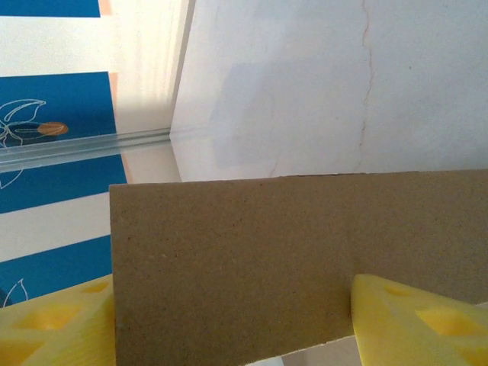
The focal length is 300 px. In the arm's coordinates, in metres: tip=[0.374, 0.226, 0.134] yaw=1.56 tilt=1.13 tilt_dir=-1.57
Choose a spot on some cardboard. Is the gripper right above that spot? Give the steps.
Cardboard: at (234, 272)
Where the gripper would land: (481, 205)
Gap right in the image ≈ 0.003 m
Gap up in the image ≈ 0.011 m (measured parallel to the ground, though from here the point appears below the landing spot)
Image right, in the arm's axes = (cos(yaw), sin(yaw)) = (cos(1.56), sin(1.56)) = (0.011, 1.000)
Image up, in the arm's axes = (-sin(yaw), cos(yaw)) = (-1.000, 0.011)
Move = gap right × image right + gap up × image up = 0.003 × (0.011, 1.000) + 0.011 × (-1.000, 0.011) = (-0.011, 0.003) m
Goal = tip + move = (0.374, 0.226) + (-0.011, 0.003) = (0.363, 0.229) m
Length of the move = √((-0.011)² + 0.003²) = 0.011 m
Lined up (within 0.02 m)? 0.011 < 0.02, so yes
